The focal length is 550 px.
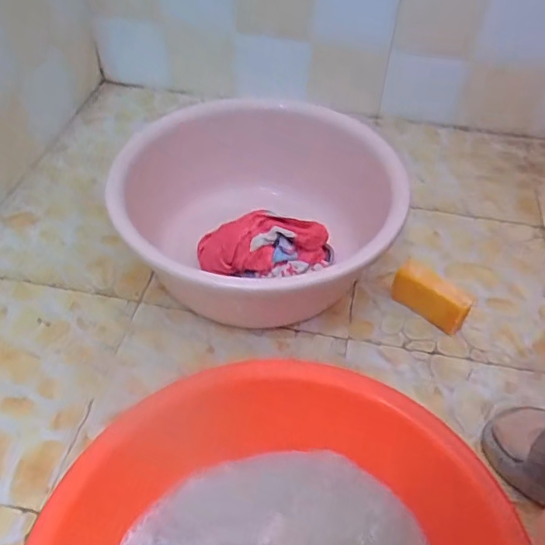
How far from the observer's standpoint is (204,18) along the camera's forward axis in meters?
1.056

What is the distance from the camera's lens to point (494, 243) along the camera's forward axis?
870 millimetres

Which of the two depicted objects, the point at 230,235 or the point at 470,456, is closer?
the point at 470,456

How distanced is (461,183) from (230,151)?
1.360 ft

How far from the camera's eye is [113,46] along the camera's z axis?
1.097 metres

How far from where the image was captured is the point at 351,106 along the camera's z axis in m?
1.316

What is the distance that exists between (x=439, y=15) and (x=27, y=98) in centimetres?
73.7

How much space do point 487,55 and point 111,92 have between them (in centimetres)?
74.3

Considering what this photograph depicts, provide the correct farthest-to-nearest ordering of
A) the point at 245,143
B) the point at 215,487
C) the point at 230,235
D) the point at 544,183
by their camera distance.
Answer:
the point at 544,183 > the point at 245,143 > the point at 230,235 > the point at 215,487

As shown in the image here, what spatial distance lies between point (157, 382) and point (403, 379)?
0.314 metres

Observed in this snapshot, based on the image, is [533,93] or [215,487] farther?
[533,93]

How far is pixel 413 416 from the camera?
0.526 metres

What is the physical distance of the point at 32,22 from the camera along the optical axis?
917mm

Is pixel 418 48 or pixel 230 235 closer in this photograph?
pixel 230 235

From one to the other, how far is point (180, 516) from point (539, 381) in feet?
1.571

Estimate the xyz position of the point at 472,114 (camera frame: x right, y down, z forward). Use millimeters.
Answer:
(383, -302, 1052)

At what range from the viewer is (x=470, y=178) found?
3.193ft

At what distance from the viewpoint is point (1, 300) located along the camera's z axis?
764 millimetres

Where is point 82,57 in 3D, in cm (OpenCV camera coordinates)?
(-35.7, -40.4, 103.5)

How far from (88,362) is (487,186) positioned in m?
0.714

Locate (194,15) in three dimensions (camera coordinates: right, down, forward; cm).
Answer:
(-14.9, -49.2, 105.2)

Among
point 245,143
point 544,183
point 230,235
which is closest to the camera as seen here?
point 230,235

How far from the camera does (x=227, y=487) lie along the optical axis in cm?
58.7
